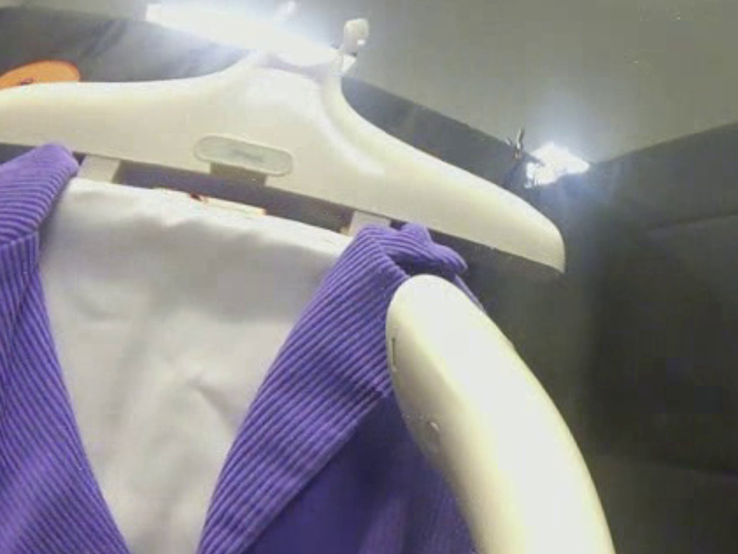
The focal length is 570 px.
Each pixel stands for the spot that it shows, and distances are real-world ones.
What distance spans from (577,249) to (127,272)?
82.4cm

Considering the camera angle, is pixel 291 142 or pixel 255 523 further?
pixel 291 142

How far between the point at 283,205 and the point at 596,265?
700 millimetres

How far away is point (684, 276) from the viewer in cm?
70.0

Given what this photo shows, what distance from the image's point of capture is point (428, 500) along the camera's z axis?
0.774 feet

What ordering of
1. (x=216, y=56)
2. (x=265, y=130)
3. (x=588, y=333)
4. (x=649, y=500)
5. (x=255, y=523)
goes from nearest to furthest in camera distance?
1. (x=255, y=523)
2. (x=265, y=130)
3. (x=649, y=500)
4. (x=588, y=333)
5. (x=216, y=56)

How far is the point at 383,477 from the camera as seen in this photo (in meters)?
0.23

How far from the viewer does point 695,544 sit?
0.49m

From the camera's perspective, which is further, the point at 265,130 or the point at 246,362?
the point at 265,130

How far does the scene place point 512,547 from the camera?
10.8 cm

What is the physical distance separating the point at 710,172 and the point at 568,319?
351mm

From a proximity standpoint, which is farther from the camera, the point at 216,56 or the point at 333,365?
the point at 216,56

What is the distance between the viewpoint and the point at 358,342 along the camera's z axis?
23.7 cm

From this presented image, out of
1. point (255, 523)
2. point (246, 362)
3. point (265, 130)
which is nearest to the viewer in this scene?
point (255, 523)

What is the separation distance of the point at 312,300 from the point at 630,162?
0.86 meters

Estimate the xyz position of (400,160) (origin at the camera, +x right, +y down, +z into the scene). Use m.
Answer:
(0.014, -0.076, 0.325)

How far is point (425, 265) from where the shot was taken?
275 millimetres

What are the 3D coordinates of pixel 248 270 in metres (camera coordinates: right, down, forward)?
(-0.056, -0.005, 0.262)

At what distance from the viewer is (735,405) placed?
537 millimetres

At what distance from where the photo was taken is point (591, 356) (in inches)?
30.83

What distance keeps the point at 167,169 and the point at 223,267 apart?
73 mm

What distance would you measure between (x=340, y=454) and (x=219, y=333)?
8.1 cm

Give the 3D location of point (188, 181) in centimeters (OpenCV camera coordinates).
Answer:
(-9.4, -5.9, 28.2)
